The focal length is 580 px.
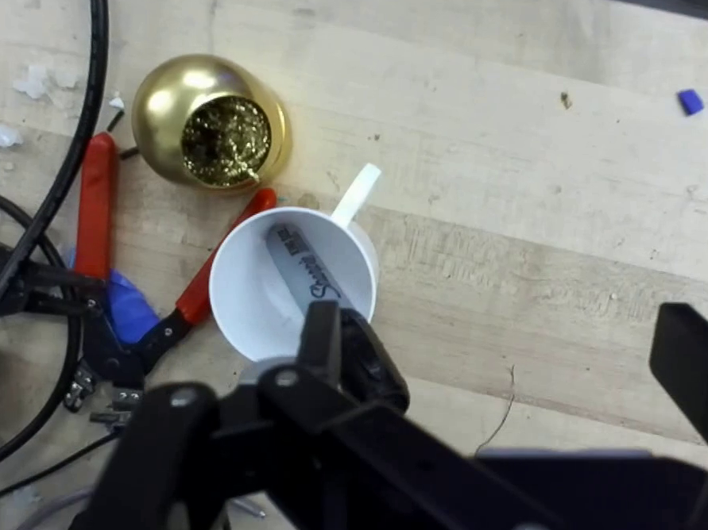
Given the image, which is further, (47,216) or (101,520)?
(47,216)

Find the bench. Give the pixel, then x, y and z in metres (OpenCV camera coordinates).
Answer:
(512, 151), at (0.088, -0.063, 0.317)

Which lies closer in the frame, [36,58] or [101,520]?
[101,520]

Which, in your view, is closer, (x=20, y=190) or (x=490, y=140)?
(x=490, y=140)

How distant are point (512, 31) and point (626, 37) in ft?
0.200

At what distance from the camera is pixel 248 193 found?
33.5 centimetres

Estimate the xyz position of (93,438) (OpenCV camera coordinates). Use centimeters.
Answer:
(-15.6, 10.4, 36.0)

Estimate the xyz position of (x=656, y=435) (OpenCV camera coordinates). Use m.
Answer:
(0.174, 0.099, 0.326)

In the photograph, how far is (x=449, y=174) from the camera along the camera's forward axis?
32.2 cm

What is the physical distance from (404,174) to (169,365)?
6.99 inches

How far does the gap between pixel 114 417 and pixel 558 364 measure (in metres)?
0.260

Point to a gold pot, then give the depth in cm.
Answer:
[163,127], 27.0 cm

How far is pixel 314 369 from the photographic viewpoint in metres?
0.125

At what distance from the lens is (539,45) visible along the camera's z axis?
0.310m

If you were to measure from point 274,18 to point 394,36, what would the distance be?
0.067m

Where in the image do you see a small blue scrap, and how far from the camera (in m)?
[689,102], 0.302 m

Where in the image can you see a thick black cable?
(79, 144)

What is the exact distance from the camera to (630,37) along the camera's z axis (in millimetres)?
304

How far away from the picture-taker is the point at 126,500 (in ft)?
0.281

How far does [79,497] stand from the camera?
1.194ft

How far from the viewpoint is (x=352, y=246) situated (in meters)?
0.254
